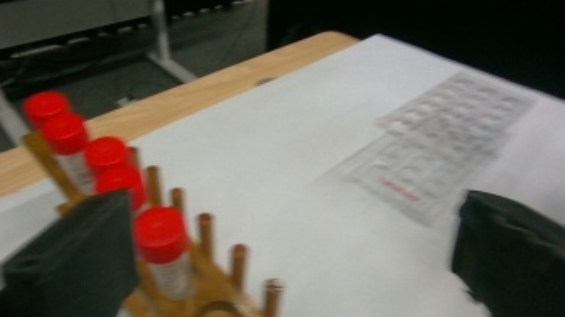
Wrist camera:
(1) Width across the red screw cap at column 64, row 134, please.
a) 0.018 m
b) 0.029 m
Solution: a)
